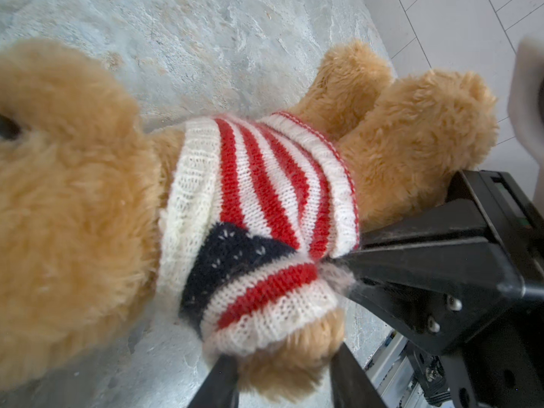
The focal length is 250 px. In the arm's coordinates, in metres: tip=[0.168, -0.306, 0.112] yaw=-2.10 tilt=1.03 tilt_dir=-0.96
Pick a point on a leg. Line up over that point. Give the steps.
Leg: at (425, 135)
Where the gripper would land: (283, 356)
Offset right in the image: about 0.060 m
Offset up in the image: about 0.094 m
Image right, in the arm's axes = (cos(yaw), sin(yaw)) = (cos(-2.10), sin(-2.10)) = (-0.505, -0.863)
Image up, in the arm's axes = (-sin(yaw), cos(yaw)) = (0.863, -0.505)
Move = offset right * image right + offset up * image up = 0.060 * (-0.505, -0.863) + 0.094 * (0.863, -0.505) = (0.051, -0.099) m
Goal = tip + move = (0.168, -0.306) + (0.051, -0.099) = (0.219, -0.405) m
Distance to move = sqrt(0.051^2 + (-0.099)^2) = 0.111 m
Lined up before the move (within 0.02 m)? 0.111 >= 0.02, so no
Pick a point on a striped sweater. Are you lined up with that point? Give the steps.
Striped sweater: at (258, 214)
Where the gripper would land: (283, 356)
Offset right in the image: about -0.011 m
Offset up in the image: about 0.050 m
Image right, in the arm's axes = (cos(yaw), sin(yaw)) = (cos(-2.10), sin(-2.10)) = (-0.505, -0.863)
Image up, in the arm's axes = (-sin(yaw), cos(yaw)) = (0.863, -0.505)
Move = offset right * image right + offset up * image up = -0.011 * (-0.505, -0.863) + 0.050 * (0.863, -0.505) = (0.049, -0.016) m
Goal = tip + move = (0.168, -0.306) + (0.049, -0.016) = (0.217, -0.322) m
Distance to move = sqrt(0.049^2 + (-0.016)^2) = 0.052 m
Lined up (within 0.02 m)? 0.052 >= 0.02, so no
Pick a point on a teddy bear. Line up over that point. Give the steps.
Teddy bear: at (91, 217)
Where the gripper would land: (283, 356)
Offset right in the image: about -0.067 m
Offset up in the image: about 0.038 m
Image right, in the arm's axes = (cos(yaw), sin(yaw)) = (cos(-2.10), sin(-2.10)) = (-0.505, -0.863)
Image up, in the arm's axes = (-sin(yaw), cos(yaw)) = (0.863, -0.505)
Move = offset right * image right + offset up * image up = -0.067 * (-0.505, -0.863) + 0.038 * (0.863, -0.505) = (0.067, 0.039) m
Goal = tip + move = (0.168, -0.306) + (0.067, 0.039) = (0.235, -0.267) m
Distance to move = sqrt(0.067^2 + 0.039^2) = 0.078 m
Lined up before the move (within 0.02 m)? 0.078 >= 0.02, so no
